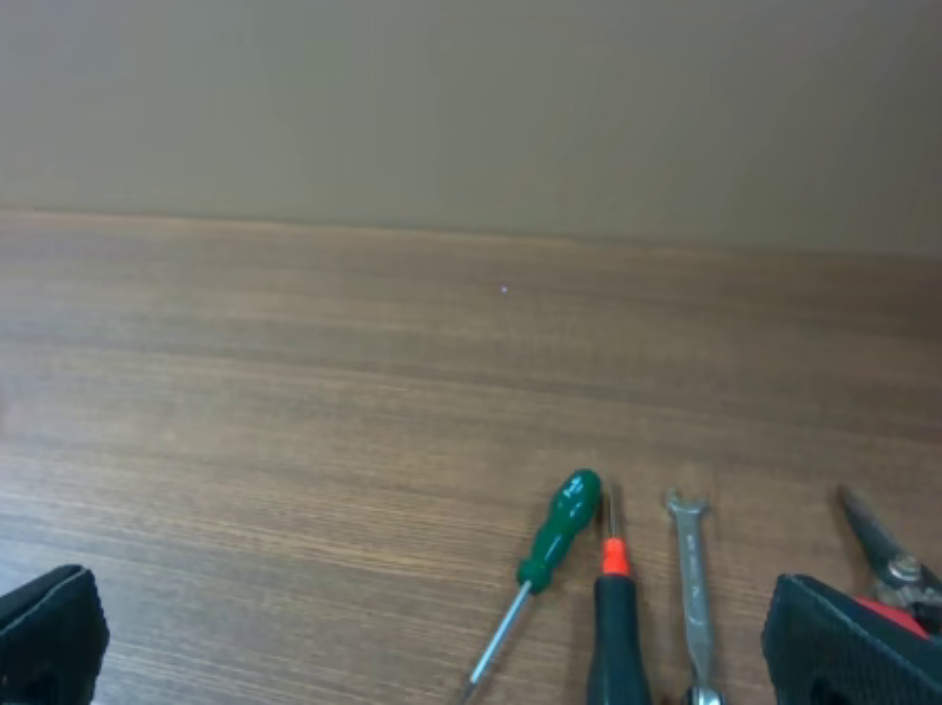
In image coordinates, the gripper lies on the following side of the wrench located at [691, 598]: left.
To avoid the green screwdriver located at [556, 545], the gripper should sidestep left.
